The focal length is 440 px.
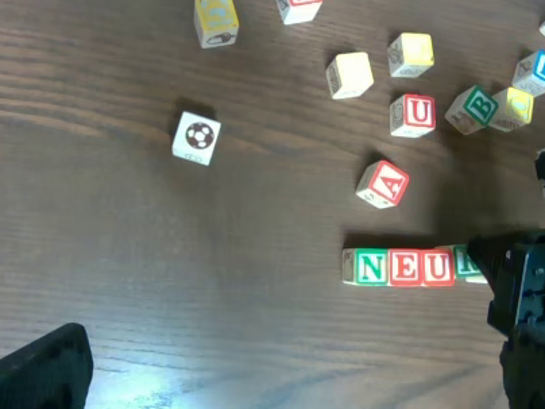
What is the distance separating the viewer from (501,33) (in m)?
0.448

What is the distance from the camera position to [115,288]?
344 mm

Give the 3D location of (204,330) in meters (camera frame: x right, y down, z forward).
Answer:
(-0.054, 0.100, 0.353)

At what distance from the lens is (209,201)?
0.367 metres

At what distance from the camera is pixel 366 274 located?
1.161 ft

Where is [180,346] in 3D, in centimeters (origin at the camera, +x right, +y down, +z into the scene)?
(-7.2, 11.1, 34.8)

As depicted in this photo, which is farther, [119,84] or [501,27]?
[501,27]

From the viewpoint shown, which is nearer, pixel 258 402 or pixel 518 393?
pixel 518 393

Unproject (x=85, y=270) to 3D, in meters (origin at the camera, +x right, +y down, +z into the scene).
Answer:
(-0.142, 0.050, 0.341)

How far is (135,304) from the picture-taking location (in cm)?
34.6

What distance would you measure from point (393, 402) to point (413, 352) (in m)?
0.046

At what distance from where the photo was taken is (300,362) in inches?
14.37

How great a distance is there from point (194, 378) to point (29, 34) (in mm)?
304

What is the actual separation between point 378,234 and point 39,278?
10.89 inches

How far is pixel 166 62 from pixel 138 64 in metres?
0.023

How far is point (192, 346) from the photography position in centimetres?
35.0

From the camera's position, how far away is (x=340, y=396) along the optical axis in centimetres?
36.8

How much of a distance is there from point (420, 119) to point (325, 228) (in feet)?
0.421

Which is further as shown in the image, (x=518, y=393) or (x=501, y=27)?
(x=501, y=27)

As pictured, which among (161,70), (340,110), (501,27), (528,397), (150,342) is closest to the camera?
(528,397)

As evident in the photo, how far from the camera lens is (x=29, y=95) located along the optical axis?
0.349 meters

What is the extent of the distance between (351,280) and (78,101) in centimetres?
26.4

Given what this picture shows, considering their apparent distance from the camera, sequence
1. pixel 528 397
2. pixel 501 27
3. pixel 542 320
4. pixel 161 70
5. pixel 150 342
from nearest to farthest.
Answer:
pixel 528 397 < pixel 542 320 < pixel 150 342 < pixel 161 70 < pixel 501 27
